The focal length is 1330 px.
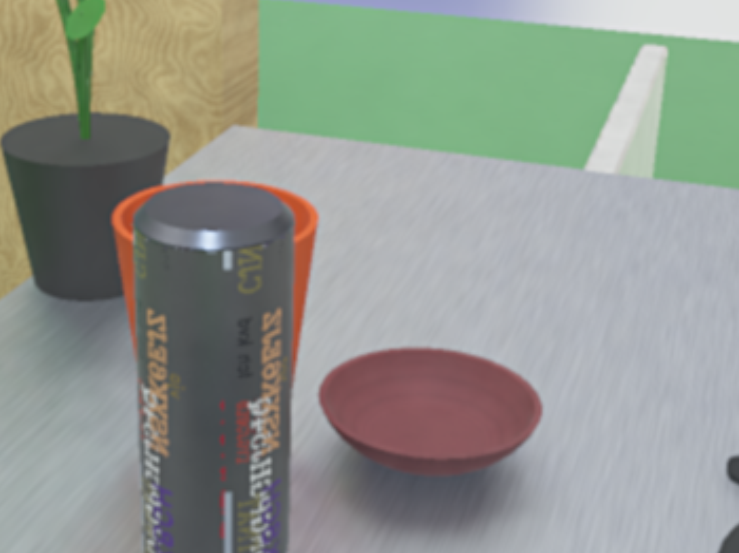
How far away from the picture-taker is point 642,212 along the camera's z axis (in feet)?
2.668

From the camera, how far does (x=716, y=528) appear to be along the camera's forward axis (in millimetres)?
514

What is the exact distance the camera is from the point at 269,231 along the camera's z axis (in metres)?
0.417

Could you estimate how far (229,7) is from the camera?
5.821ft

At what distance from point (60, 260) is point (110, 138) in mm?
67

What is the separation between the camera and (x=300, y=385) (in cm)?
59.9

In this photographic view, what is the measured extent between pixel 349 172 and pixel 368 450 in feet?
1.209

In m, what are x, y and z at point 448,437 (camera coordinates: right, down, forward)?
(0.032, 0.066, 0.556)

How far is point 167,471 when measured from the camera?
1.456 ft

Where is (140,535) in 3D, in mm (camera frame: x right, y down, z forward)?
(-84, 95, 490)

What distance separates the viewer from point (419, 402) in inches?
22.83

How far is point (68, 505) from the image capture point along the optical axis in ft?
1.656

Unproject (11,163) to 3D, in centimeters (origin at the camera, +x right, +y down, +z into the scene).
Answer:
(-17.6, -5.5, 63.9)

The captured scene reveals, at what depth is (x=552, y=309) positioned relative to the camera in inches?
26.89
